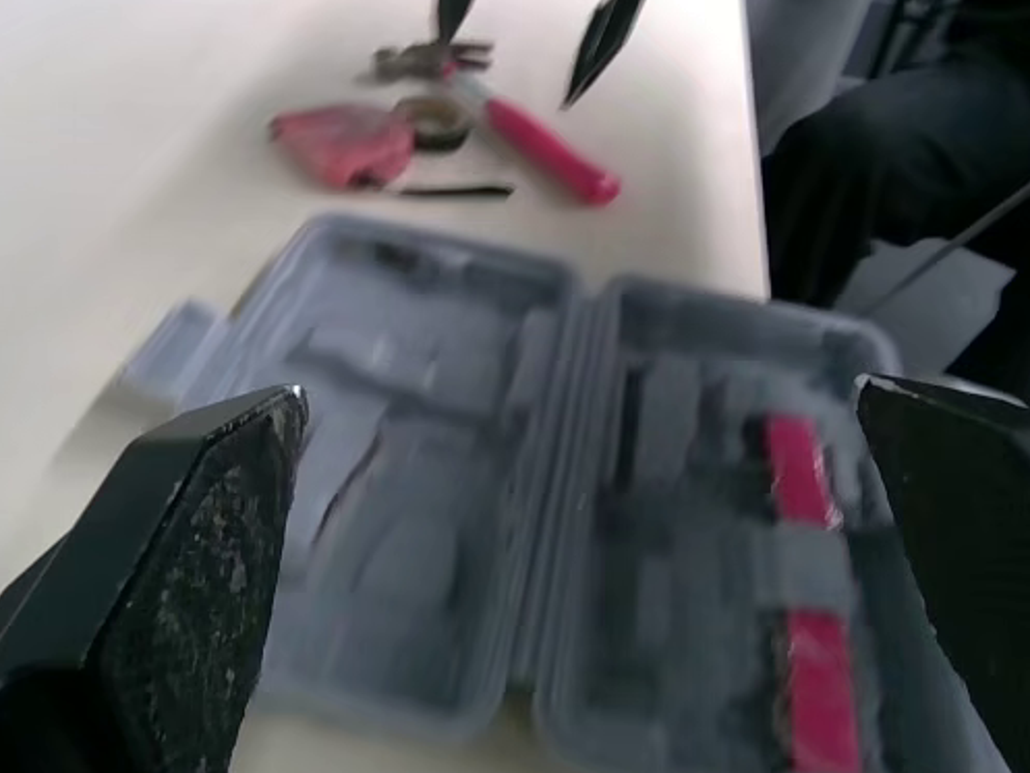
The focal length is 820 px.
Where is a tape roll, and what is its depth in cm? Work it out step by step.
Position in the image: (438, 121)
Edges: (409, 124), (471, 124)
Span in pixels = 471 - 409 = 62 px
Physical span ≈ 3.4 cm
Depth = focal length · physical span / span in pixels = 820 · 3.4 / 62 = 45.0 cm
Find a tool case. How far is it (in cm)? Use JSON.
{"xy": [610, 504], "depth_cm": 25.5}
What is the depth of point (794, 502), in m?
0.26
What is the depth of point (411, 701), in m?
0.21
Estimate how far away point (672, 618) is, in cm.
22.9
